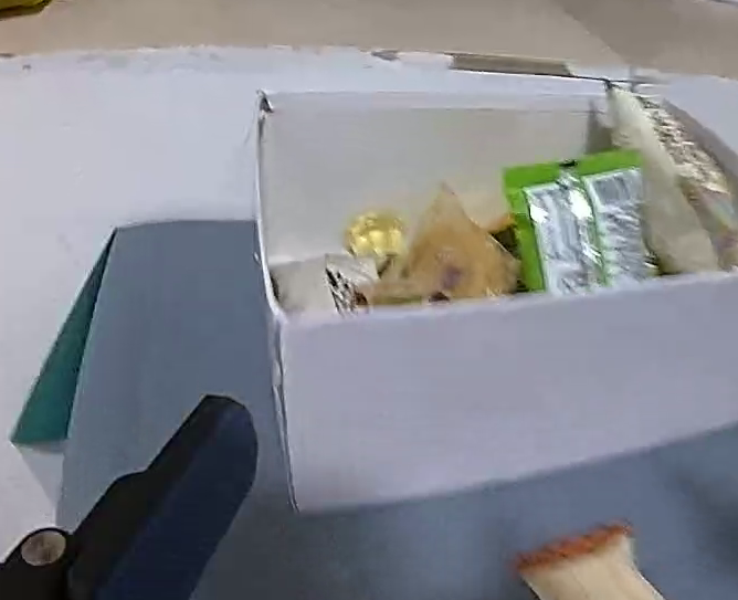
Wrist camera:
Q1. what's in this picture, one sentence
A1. An open white box holding a mix of small wrapped packets, with part of a dark gripper finger in the lower left.

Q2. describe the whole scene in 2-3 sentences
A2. An open white box sits on a blue-grey surface and holds several packets, including a green and silver one, a cream one and something round and gold. A dark gripper finger comes in at the lower left, and a pale object with a reddish-brown end is at the bottom right. Behind the box is a white surface, with a beige area beyond it.

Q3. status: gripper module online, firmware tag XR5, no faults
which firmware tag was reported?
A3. XR5

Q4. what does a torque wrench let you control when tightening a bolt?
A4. How much torque is applied

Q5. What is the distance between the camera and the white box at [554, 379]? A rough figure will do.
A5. approximately 28 centimetres

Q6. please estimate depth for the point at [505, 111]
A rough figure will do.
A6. approximately 42 centimetres

